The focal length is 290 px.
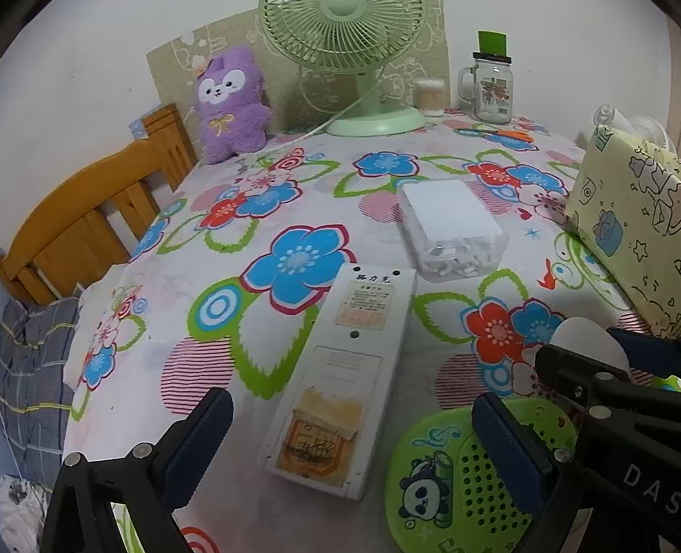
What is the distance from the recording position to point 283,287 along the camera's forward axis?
19.2 cm

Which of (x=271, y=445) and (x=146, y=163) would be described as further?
(x=146, y=163)

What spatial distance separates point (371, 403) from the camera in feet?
0.344

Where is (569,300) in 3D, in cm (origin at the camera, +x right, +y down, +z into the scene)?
(14.7, 1.1, 14.2)

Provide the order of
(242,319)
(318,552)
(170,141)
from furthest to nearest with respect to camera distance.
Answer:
1. (170,141)
2. (242,319)
3. (318,552)

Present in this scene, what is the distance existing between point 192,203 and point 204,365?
10.53 inches

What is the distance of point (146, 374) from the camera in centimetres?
15.6

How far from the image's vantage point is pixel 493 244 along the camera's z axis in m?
0.156

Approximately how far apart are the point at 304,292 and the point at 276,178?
0.685 ft

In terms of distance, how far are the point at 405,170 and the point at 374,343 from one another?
22.9cm

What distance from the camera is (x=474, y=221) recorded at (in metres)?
0.165

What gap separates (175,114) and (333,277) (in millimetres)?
522

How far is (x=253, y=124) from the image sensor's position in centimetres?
42.5

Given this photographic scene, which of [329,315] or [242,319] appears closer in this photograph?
[329,315]

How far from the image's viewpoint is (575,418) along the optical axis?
92 millimetres

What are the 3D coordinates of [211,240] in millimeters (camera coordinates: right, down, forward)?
(-124, -37, 258)

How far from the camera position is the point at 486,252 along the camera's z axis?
0.526ft
